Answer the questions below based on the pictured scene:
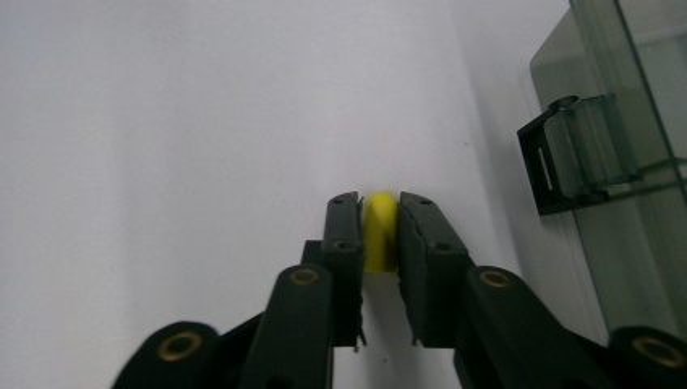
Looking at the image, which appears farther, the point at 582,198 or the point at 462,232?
the point at 462,232

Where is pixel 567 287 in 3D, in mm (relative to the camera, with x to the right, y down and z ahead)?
(67, 28, 105)

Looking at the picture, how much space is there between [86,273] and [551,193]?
0.15 m

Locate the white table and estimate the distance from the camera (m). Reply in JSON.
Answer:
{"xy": [164, 122], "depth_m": 0.129}

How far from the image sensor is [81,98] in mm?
135

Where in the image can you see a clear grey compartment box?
[624, 162]

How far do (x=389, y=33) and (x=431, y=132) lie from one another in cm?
4.0

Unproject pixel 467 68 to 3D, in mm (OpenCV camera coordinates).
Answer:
(43, -43, 120)

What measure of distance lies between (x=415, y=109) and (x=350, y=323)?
0.08m

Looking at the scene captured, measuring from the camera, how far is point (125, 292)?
12.0 centimetres

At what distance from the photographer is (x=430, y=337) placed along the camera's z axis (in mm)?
70

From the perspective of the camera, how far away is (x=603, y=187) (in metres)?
0.08

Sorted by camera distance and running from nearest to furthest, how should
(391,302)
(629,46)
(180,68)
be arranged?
1. (629,46)
2. (391,302)
3. (180,68)

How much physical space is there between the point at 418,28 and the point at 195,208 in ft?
0.33

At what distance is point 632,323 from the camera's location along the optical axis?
0.09m

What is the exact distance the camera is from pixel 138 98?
13.2 centimetres

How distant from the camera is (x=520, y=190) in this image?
0.11m

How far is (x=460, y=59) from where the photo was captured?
0.12 m

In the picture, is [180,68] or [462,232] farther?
[180,68]
